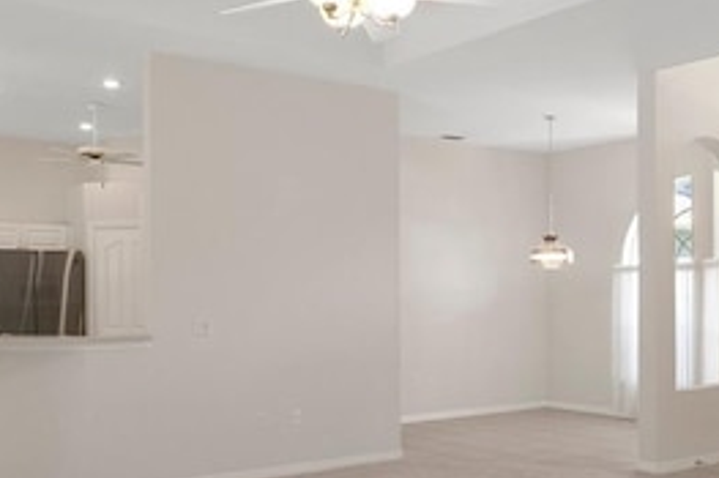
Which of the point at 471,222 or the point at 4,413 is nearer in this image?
the point at 4,413

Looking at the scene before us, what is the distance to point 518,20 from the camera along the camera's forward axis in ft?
19.5

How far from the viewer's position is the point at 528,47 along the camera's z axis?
6.55 m

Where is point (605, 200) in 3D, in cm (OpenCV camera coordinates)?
(285, -44, 1079)

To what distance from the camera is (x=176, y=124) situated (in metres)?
6.94

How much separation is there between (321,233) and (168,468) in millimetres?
2157

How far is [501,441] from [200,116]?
4.13m

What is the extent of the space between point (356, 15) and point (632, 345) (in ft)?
24.5

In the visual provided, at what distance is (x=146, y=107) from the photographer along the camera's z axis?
22.6 ft

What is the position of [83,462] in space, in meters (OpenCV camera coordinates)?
(-1.87, 1.53, 6.51)

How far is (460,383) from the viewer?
10773 millimetres

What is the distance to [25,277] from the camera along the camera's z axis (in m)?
9.11

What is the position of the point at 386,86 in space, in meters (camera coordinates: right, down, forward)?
(0.24, -1.27, 7.91)

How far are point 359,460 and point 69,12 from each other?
404cm

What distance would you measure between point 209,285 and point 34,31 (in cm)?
209

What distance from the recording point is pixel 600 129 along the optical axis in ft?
32.6

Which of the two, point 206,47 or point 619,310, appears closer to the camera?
point 206,47

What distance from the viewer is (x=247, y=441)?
281 inches

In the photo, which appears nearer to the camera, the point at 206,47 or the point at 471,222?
the point at 206,47

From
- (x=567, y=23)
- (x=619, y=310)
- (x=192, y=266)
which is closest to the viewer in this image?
(x=567, y=23)

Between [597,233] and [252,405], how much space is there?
531 cm

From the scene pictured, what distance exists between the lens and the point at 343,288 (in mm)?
7708

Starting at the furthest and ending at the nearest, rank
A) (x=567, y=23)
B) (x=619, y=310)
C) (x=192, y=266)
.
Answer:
(x=619, y=310) > (x=192, y=266) > (x=567, y=23)
